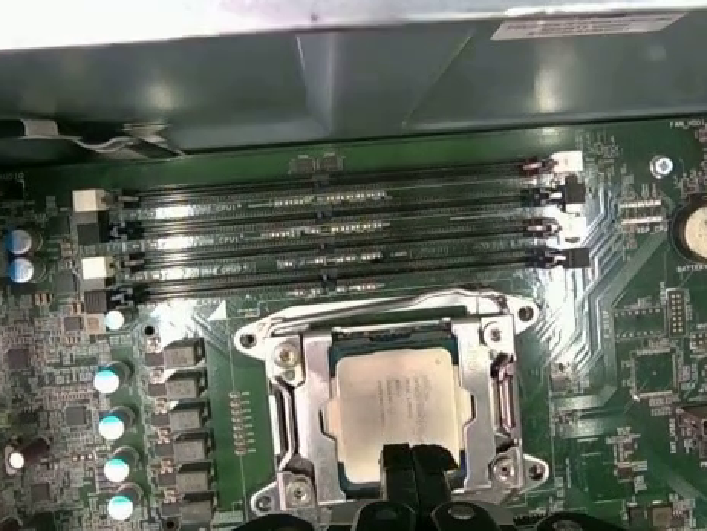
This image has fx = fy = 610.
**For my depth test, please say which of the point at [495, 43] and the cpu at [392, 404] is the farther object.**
The cpu at [392, 404] lies farther out.

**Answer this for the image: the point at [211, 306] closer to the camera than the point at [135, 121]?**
no

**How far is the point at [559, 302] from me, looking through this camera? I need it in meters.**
It's roughly 0.208m from the lens.

